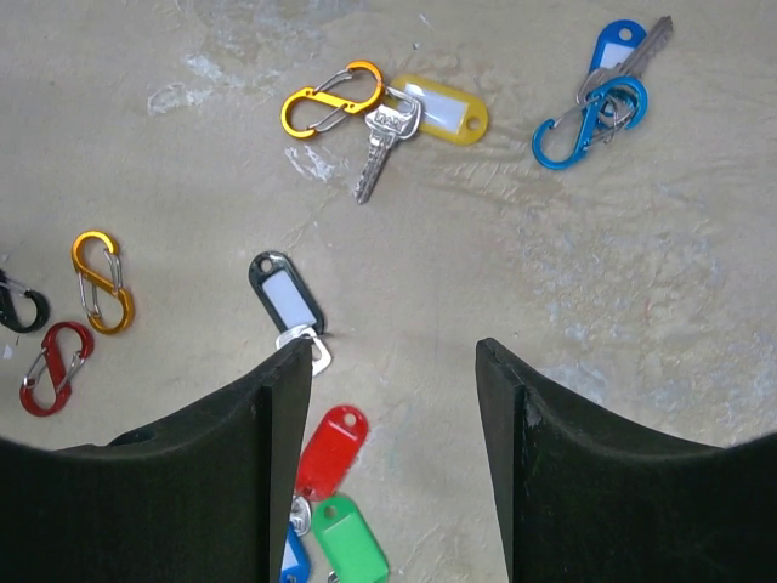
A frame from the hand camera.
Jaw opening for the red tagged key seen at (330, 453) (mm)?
23 mm.
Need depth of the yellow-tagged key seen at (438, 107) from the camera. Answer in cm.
21.6 cm.
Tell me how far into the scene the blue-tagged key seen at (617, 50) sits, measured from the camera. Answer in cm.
20.9 cm.
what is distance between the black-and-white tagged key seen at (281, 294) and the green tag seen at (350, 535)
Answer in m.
0.116 m.
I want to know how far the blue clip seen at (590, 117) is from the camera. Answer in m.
0.205 m.
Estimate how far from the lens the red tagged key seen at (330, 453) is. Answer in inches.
8.7 in.
